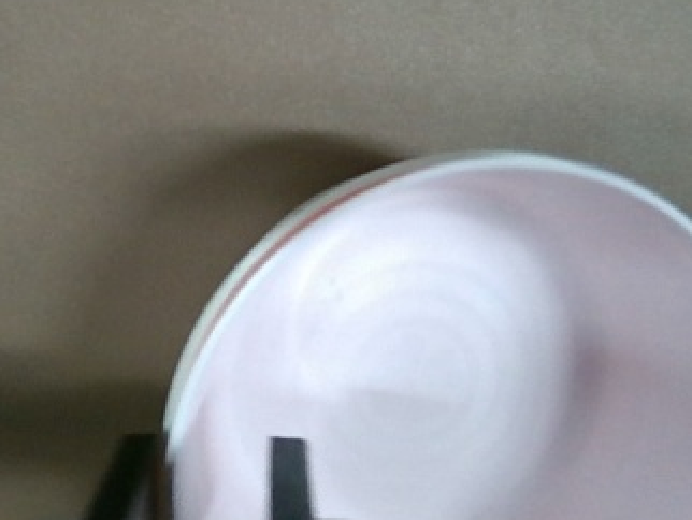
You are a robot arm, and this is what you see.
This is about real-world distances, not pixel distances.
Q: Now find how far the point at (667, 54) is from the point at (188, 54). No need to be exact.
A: approximately 12 centimetres
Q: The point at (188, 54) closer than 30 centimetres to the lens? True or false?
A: true
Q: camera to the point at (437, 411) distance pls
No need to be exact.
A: approximately 20 centimetres
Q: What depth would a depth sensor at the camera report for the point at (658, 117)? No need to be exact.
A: approximately 22 centimetres
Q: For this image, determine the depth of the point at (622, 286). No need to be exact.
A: approximately 18 centimetres
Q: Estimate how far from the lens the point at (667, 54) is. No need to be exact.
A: approximately 21 centimetres
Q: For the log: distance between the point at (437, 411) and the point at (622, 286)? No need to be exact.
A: approximately 5 centimetres
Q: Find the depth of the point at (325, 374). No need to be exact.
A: approximately 19 centimetres
